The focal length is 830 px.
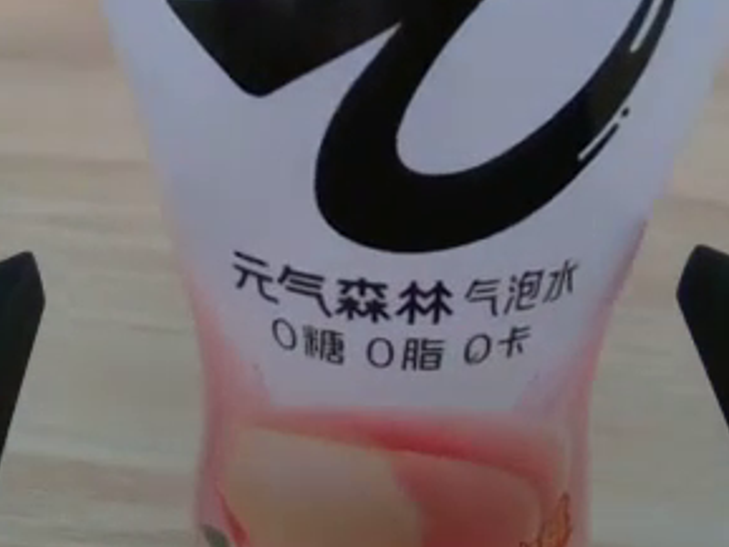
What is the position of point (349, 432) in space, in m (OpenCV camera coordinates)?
(-0.002, 0.017, 0.088)

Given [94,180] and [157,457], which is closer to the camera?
[157,457]

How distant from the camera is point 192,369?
220 mm

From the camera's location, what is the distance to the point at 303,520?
0.099 metres

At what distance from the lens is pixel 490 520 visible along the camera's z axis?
0.328 feet

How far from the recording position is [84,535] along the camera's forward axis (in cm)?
17.7

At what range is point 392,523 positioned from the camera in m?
0.097

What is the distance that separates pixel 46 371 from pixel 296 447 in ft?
0.490

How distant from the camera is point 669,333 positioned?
0.236 m

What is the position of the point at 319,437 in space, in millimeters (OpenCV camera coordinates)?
(-5, 18, 90)

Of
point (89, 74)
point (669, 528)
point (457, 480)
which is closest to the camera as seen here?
point (457, 480)

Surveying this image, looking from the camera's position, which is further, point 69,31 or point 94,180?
point 69,31

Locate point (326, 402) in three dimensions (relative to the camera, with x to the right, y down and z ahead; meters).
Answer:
(-0.004, 0.014, 0.085)

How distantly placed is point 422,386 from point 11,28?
407mm

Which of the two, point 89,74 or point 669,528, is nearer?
point 669,528

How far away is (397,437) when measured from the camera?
0.088 m

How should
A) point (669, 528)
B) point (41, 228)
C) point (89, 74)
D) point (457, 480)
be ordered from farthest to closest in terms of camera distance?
1. point (89, 74)
2. point (41, 228)
3. point (669, 528)
4. point (457, 480)

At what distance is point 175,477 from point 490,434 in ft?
0.395

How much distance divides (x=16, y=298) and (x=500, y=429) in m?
0.064

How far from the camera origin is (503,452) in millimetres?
93

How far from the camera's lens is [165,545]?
0.578 ft

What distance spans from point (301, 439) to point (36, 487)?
124 mm
